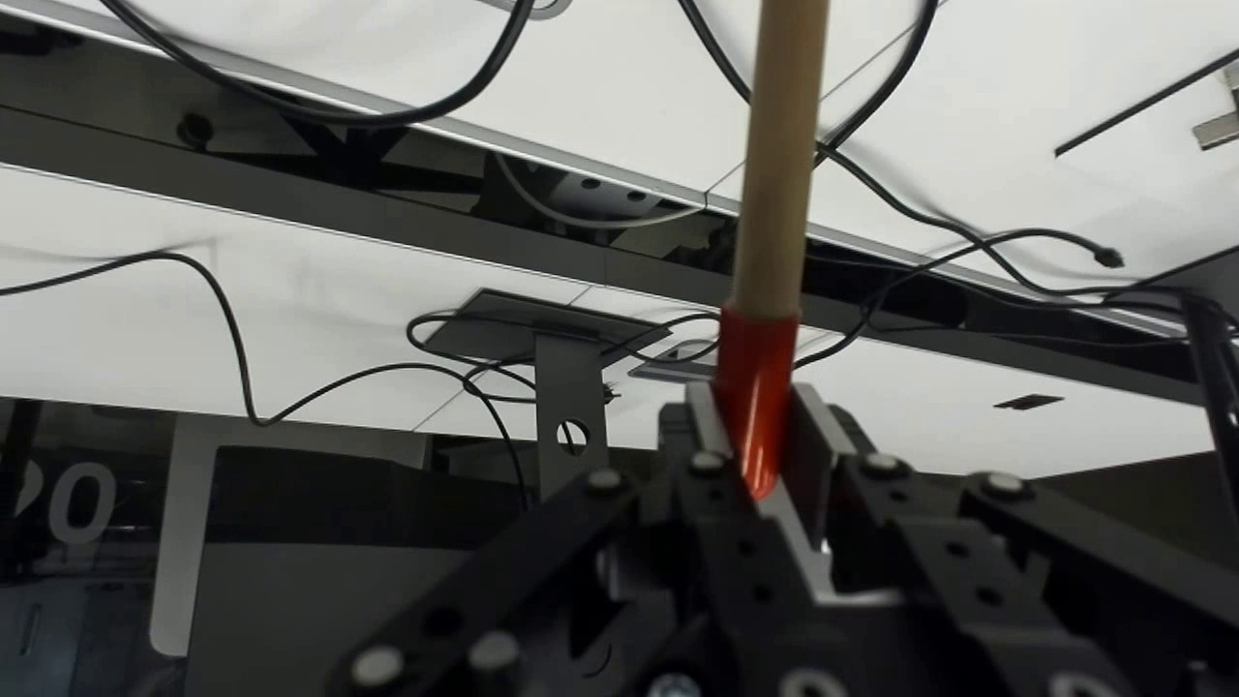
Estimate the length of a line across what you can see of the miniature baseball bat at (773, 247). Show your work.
Physical span ≈ 1.5 cm
Endpoints: (736, 243), (804, 251)
Span in the image = √((804 - 736)² + (251 - 243)²) = 68 px
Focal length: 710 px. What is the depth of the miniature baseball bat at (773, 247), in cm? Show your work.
Distance from the camera = focal length · physical span / span in the image = 710 · 1.5 / 68 = 15.7 cm
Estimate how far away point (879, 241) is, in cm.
61.3
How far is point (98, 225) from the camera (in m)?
0.545
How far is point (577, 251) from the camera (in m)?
0.656
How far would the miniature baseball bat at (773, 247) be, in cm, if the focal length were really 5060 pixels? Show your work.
Distance from the camera = focal length · physical span / span in the image = 5060 · 1.5 / 68 = 111.6 cm
